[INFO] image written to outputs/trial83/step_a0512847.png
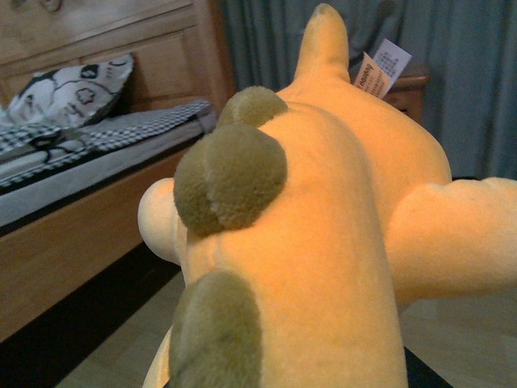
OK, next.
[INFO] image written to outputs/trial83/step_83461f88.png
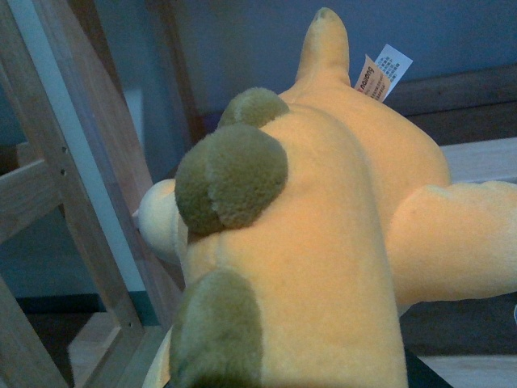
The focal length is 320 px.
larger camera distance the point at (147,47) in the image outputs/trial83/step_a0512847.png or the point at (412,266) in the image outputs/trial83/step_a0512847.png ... the point at (147,47) in the image outputs/trial83/step_a0512847.png
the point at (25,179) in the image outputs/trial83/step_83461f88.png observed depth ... 55 centimetres
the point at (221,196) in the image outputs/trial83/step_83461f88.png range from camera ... 6 centimetres
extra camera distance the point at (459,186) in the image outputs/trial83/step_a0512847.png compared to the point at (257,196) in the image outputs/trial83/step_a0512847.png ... 5 centimetres
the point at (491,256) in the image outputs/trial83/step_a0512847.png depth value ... 10 centimetres
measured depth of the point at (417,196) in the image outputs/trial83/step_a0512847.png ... 11 centimetres
